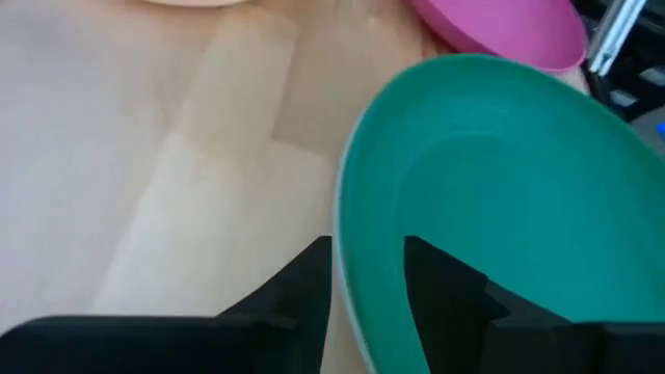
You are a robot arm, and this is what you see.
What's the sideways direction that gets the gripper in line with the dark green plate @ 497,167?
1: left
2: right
2
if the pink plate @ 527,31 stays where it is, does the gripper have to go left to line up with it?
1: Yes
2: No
2
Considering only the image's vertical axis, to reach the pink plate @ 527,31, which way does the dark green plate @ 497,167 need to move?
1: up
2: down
1
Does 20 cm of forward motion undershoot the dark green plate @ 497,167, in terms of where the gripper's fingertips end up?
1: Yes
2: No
2
